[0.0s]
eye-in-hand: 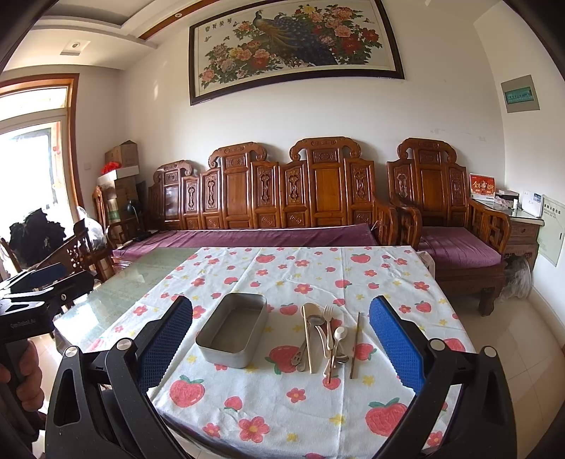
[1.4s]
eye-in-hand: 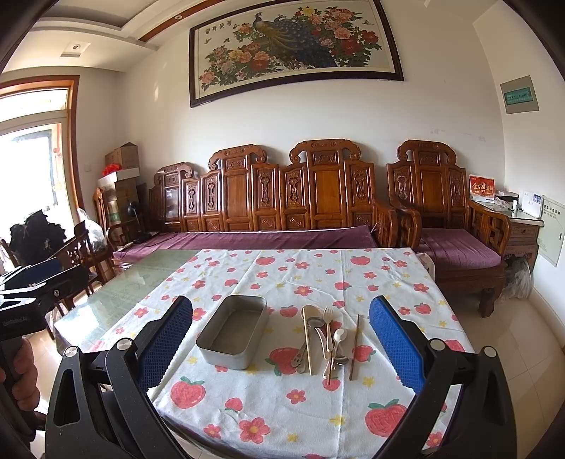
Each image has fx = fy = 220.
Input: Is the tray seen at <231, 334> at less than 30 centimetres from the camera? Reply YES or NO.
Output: NO.
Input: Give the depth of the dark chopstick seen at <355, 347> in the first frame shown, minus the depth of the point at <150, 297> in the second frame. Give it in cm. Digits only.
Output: -26.5
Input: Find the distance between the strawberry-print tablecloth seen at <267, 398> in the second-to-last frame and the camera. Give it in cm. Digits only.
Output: 32.5
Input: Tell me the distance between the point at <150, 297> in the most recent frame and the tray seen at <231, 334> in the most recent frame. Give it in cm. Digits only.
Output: 40.2
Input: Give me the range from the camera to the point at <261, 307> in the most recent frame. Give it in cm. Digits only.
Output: 57.8
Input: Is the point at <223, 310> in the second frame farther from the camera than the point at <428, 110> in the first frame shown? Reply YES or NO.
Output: NO.
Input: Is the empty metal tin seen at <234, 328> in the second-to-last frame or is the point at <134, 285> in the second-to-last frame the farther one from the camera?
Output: point at <134, 285> in the second-to-last frame
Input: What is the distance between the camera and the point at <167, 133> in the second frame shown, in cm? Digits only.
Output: 175.4
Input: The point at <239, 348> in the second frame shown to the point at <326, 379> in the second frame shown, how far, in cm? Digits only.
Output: 21.4
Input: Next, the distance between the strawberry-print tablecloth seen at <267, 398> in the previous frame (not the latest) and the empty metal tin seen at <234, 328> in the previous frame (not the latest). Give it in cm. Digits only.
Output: 22.9
